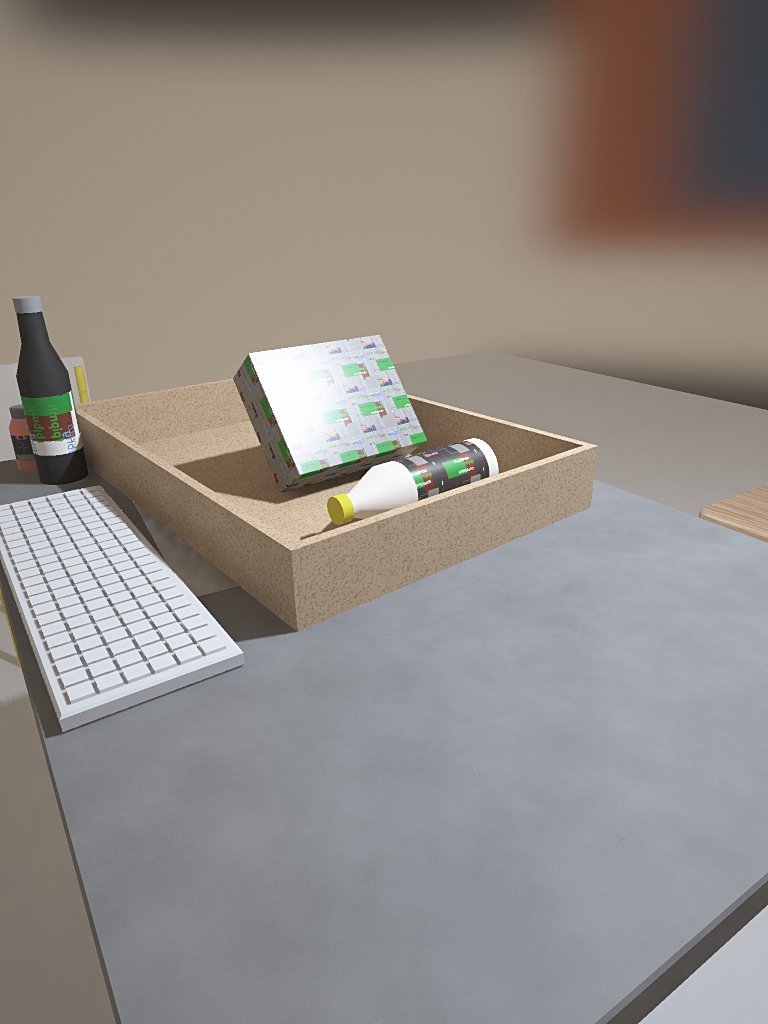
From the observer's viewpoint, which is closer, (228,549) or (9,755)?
(228,549)

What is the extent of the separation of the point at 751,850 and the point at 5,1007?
1.380 metres

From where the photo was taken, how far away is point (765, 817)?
0.384 m

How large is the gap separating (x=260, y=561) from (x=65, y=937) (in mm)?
1178

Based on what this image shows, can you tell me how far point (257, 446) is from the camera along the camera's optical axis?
1014 millimetres

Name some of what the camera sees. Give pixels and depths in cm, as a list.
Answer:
- keyboard (104,607): 57.3 cm
- box (327,409): 84.1 cm

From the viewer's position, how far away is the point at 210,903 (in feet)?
1.117

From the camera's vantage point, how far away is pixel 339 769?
422mm

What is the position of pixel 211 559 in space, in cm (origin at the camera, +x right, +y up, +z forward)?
(-17.0, -4.7, 67.3)

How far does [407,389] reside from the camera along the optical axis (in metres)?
5.425

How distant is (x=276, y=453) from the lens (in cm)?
82.1

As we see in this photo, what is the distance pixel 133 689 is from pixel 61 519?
0.339m

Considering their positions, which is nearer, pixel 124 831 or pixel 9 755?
pixel 124 831

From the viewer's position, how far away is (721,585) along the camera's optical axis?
2.041ft

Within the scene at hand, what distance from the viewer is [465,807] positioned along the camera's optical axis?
1.290ft

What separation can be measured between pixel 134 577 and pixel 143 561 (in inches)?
1.16

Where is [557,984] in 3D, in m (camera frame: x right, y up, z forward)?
(0.077, -0.209, 0.302)
